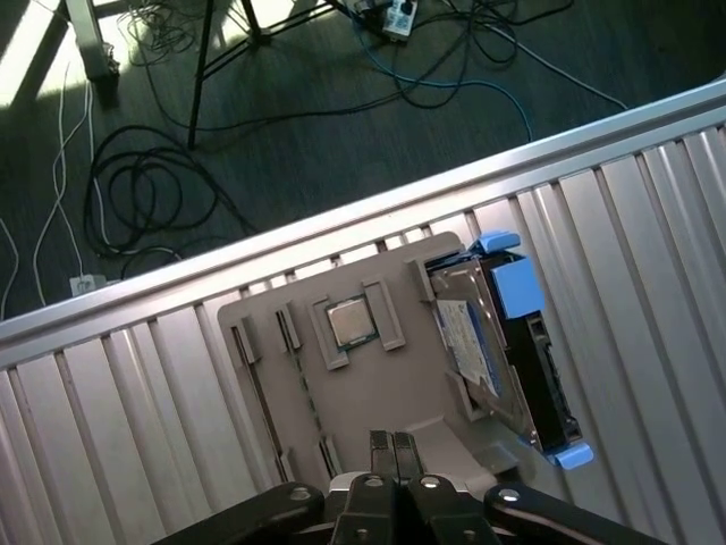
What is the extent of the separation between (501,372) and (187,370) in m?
0.26

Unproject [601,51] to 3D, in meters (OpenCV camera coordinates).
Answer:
(0.678, -0.644, 1.259)

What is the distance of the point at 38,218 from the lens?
1.21 metres

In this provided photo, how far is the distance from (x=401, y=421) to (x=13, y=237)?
4.305 feet

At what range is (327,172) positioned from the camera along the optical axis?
121.7 cm

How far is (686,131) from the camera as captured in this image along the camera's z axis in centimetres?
39.0

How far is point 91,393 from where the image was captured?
36.5 cm

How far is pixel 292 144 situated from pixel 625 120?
3.143ft

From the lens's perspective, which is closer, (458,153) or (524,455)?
(524,455)

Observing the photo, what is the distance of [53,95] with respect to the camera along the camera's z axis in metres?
1.21

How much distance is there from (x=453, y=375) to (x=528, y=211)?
0.508 ft

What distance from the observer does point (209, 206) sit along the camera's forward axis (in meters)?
1.21

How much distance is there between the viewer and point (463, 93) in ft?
4.06

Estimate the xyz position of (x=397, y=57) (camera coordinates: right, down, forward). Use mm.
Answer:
(96, -613, 1237)

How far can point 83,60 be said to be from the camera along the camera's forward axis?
1144 mm

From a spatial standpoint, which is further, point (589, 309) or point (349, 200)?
point (349, 200)

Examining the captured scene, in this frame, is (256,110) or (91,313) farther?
(256,110)

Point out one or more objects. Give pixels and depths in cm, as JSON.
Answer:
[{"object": "dim floor", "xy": [283, 137], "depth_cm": 121.8}, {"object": "disk", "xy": [505, 352], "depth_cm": 22.3}, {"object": "grey holder", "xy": [374, 397], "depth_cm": 36.5}, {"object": "counter", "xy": [646, 239], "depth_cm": 38.7}]
